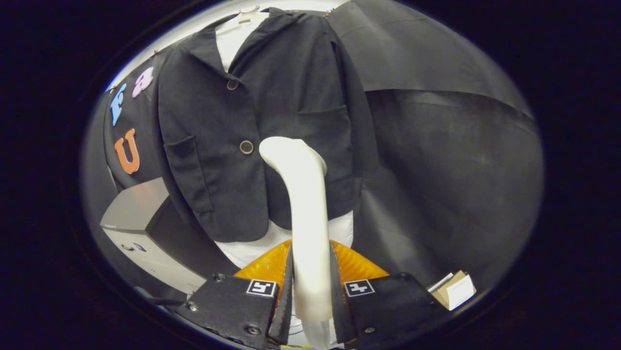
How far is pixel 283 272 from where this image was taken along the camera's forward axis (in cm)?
8.5

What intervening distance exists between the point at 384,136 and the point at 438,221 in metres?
0.419

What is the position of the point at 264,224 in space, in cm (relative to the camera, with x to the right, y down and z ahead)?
(-9.4, 10.1, 26.7)

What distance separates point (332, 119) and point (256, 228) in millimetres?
262

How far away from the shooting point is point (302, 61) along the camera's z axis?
198 millimetres

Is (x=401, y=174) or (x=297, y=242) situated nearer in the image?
(x=297, y=242)

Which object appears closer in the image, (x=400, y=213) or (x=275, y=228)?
(x=275, y=228)

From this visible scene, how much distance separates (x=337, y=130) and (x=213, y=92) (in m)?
0.229

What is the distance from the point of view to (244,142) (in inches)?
8.75

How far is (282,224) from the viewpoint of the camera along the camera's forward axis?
0.289 meters

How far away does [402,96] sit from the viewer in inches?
14.26

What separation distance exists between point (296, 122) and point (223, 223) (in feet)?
0.822

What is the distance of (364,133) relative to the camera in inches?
11.57

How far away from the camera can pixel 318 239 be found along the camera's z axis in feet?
0.374

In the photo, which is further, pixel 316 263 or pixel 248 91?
pixel 248 91

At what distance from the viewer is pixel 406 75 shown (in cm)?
29.5

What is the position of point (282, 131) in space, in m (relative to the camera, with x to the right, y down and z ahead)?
(-0.052, -0.084, 0.234)

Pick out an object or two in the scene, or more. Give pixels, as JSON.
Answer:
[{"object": "small cardboard box", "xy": [453, 289]}, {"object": "white mannequin torso", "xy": [242, 29]}, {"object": "garment steamer", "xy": [303, 194]}]
